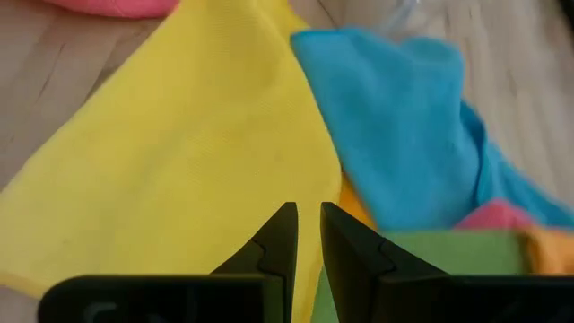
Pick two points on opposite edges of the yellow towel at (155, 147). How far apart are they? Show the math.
True size ≈ 18.0 cm
Endpoints: (53, 137), (339, 166)
Apparent size = √((339 − 53)² + (166 − 137)²) = 287 px
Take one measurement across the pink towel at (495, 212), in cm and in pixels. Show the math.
True size ≈ 2.2 cm
Endpoints: (495, 199), (495, 229)
Apparent size = 229 − 199 = 30 px
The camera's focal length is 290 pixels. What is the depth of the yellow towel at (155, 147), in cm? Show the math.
Distance from the camera = focal length × true size / apparent size = 290 × 18.0 / 287 = 18.2 cm
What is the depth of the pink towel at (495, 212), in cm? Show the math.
Distance from the camera = focal length × true size / apparent size = 290 × 2.2 / 30 = 21.3 cm
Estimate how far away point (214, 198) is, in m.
0.185
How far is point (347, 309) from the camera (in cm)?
7.8
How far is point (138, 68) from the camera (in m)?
0.208
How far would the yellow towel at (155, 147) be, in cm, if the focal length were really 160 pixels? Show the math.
Distance from the camera = focal length × true size / apparent size = 160 × 18.0 / 287 = 10.0 cm
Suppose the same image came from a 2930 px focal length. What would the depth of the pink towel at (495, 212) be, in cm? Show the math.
Distance from the camera = focal length × true size / apparent size = 2930 × 2.2 / 30 = 214.9 cm
